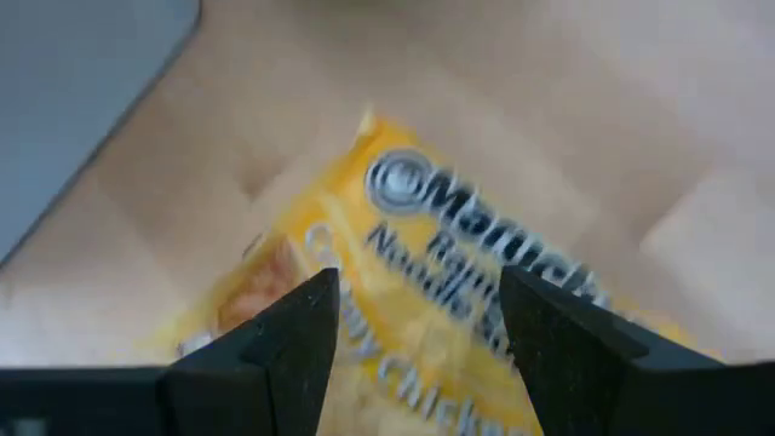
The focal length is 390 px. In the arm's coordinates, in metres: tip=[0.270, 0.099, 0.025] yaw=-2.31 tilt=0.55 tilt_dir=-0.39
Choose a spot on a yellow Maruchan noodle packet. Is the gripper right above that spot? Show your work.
Yellow Maruchan noodle packet: pixel (394, 222)
Where the gripper would land: (435, 283)
Error right in the image ≈ -0.015 m
Error up in the image ≈ 0.022 m
Image right, in the arm's axes = (cos(yaw), sin(yaw)) = (cos(-2.31), sin(-2.31)) = (-0.674, -0.739)
Image up, in the arm's axes = (-sin(yaw), cos(yaw)) = (0.739, -0.674)
Move = error right × image right + error up × image up = -0.015 × (-0.674, -0.739) + 0.022 × (0.739, -0.674) = (0.026, -0.004) m
Target = tip + move = (0.270, 0.099) + (0.026, -0.004) = (0.296, 0.095) m
Distance to move = √(0.026² + (-0.004)²) = 0.026 m
Lined up (within 0.02 m)? 0.026 ≥ 0.02, so no
